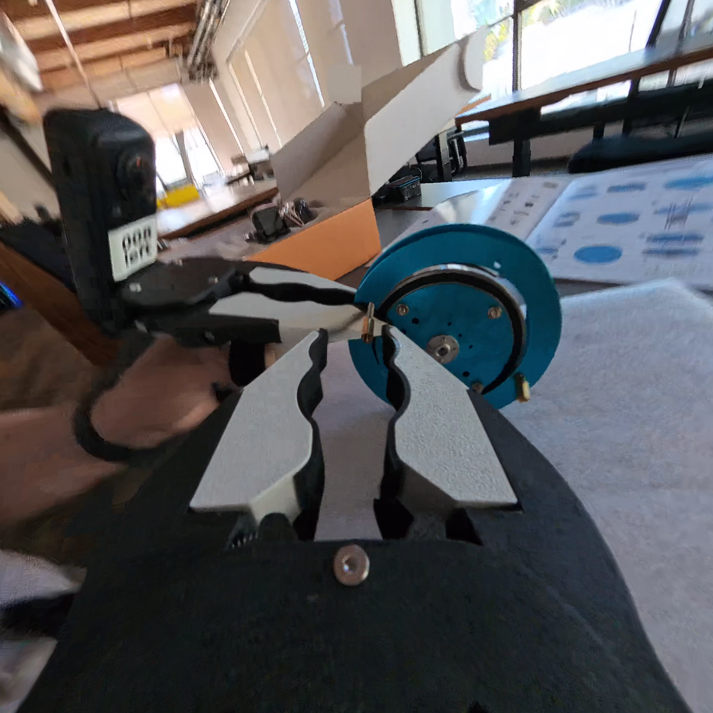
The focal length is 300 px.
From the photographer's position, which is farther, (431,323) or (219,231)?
(219,231)

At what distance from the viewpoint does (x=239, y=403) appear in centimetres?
9.0

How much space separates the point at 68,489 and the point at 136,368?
0.449 feet

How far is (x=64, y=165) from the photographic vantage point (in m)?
0.134

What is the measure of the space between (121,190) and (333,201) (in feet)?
1.405

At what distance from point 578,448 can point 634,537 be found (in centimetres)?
4.5

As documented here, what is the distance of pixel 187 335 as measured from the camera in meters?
0.159

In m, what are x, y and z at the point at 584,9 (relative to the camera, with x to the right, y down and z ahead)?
(1.799, -2.737, 2.362)

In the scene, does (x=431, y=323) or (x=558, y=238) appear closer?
(x=431, y=323)

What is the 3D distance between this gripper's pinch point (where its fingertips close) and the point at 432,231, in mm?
67

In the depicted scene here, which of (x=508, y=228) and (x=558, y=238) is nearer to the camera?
(x=558, y=238)

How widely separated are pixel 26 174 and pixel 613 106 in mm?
7614

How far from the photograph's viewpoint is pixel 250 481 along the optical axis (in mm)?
68

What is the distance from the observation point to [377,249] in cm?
48.5

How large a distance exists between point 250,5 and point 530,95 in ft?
19.894

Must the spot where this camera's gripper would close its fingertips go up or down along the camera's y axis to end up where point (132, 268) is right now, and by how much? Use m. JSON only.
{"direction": "up", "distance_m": 0.041}

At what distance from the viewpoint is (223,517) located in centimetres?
6.1

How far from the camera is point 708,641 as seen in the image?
4.14 inches

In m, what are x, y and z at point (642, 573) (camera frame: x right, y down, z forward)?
(0.117, 0.089, 0.123)

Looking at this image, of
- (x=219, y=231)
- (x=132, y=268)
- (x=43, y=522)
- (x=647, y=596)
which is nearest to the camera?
(x=647, y=596)

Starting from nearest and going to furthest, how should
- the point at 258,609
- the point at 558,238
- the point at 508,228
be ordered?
the point at 258,609
the point at 558,238
the point at 508,228

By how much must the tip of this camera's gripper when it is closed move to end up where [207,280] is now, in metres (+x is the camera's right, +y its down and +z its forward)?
(-0.091, -0.034, 0.033)

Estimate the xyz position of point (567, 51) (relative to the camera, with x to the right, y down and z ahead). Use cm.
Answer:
(180.8, -261.7, 256.6)

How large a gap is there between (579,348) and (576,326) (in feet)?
0.091

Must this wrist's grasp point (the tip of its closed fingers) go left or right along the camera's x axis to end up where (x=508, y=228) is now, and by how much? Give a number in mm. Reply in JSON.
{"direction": "right", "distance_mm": 202}

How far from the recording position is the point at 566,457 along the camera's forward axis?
0.165 metres

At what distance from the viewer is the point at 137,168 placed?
6.02 inches
